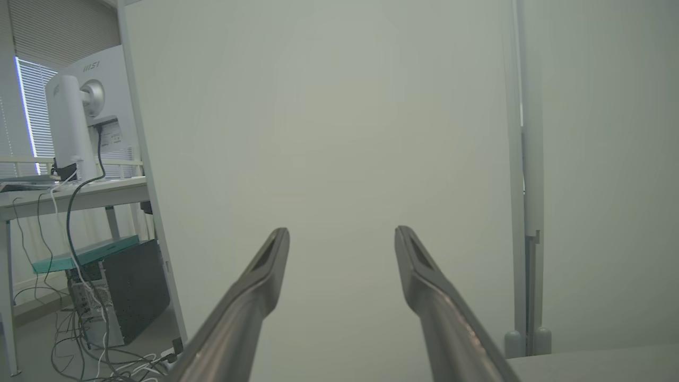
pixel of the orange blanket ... orange blanket not found
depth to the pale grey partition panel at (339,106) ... 0.63 m
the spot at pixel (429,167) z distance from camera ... 0.62 m
